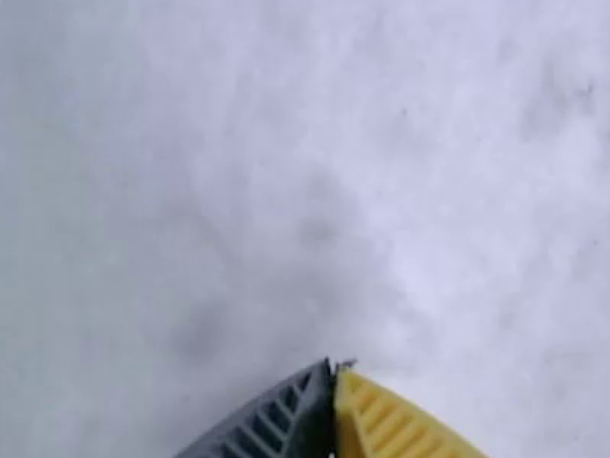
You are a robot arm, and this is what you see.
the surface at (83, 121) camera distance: 13.6 cm
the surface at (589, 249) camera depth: 12.4 cm
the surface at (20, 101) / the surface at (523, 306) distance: 10.2 cm
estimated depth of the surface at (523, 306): 12.6 cm
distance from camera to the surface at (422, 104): 12.6 cm
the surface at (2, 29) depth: 13.7 cm
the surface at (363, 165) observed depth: 12.9 cm
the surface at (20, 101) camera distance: 13.8 cm
